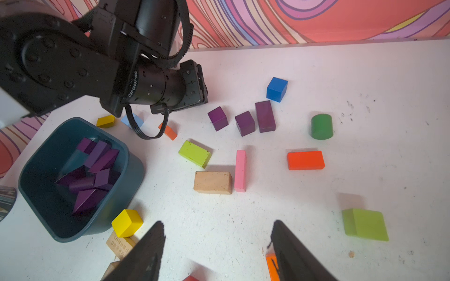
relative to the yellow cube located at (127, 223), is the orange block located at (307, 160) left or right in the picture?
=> right
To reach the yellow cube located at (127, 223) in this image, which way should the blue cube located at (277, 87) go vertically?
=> down
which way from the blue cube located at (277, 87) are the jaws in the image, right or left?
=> left
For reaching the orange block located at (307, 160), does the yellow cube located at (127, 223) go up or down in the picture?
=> up
